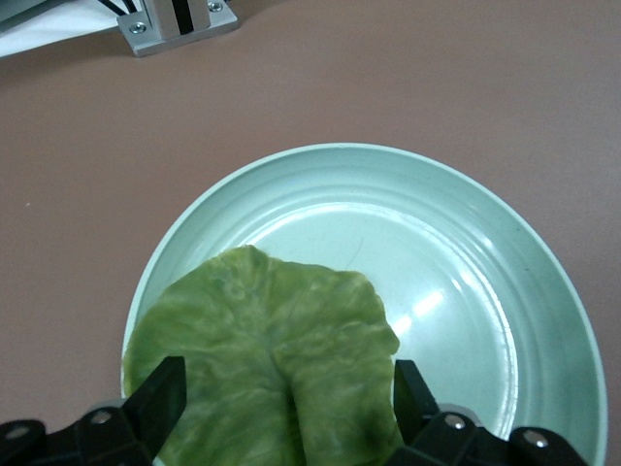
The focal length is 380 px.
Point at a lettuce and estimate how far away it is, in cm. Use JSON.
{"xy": [287, 344], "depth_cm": 15.1}
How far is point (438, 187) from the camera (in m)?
0.202
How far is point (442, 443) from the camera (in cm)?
9.7
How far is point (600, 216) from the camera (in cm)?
22.3
